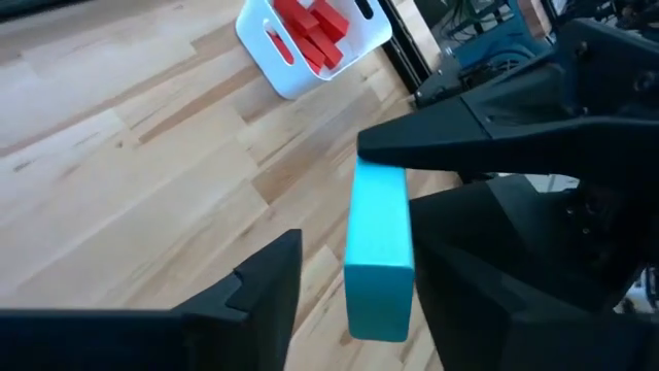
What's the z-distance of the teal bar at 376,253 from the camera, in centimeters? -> 7 cm.
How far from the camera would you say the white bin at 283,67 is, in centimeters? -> 41 cm.
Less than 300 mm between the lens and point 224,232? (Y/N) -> N.
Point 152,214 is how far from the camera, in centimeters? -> 33 cm.
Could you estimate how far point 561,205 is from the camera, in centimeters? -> 13 cm.
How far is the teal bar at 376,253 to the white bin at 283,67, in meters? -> 0.38 m.
